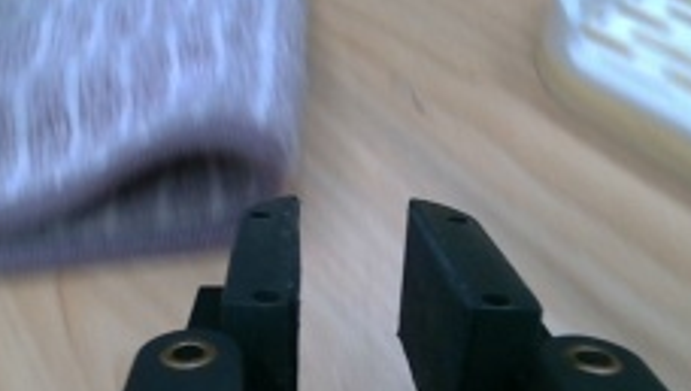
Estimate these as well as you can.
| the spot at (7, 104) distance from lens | 16.6 centimetres |
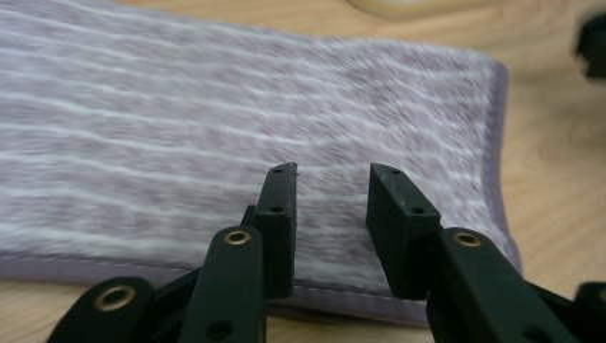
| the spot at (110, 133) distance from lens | 14.4 centimetres |
